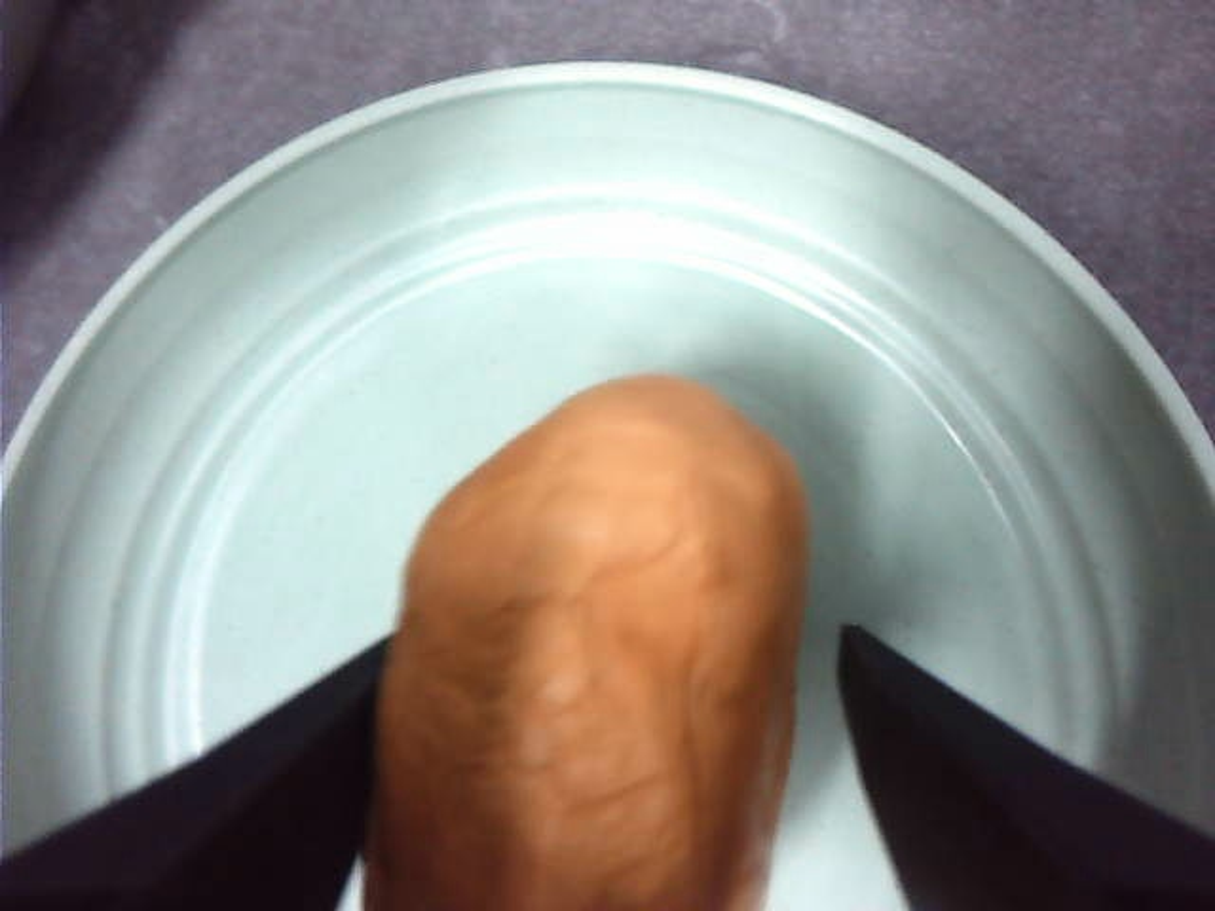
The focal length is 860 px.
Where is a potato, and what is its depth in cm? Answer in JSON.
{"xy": [572, 570], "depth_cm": 8.4}
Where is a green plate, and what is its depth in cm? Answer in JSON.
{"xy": [247, 382], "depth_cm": 15.8}
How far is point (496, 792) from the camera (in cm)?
8.0
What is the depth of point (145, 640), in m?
0.158
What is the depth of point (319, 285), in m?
0.155
